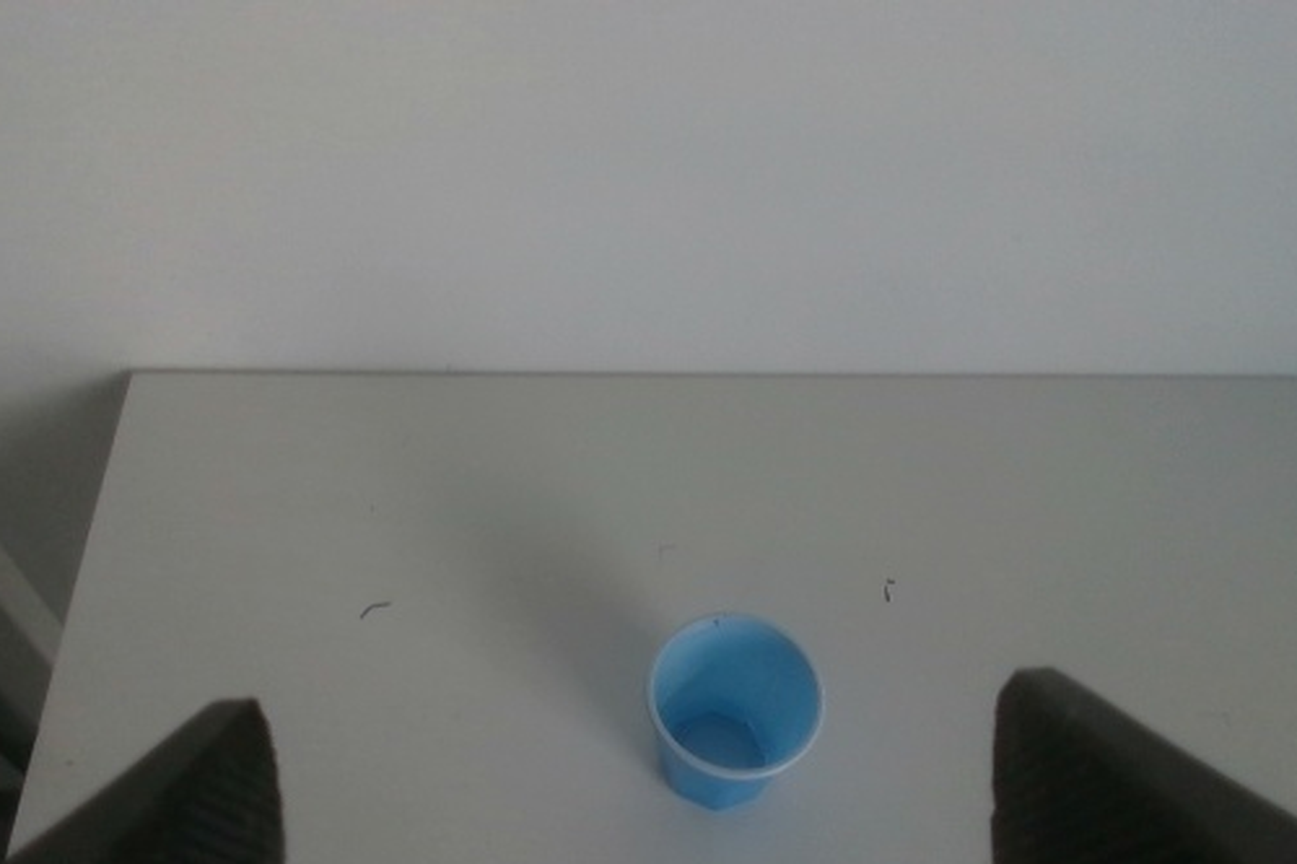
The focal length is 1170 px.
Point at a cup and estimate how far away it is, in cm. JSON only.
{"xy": [732, 699], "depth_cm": 52.0}
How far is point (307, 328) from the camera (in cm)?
61.8
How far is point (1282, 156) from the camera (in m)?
0.54
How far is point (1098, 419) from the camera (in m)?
0.65
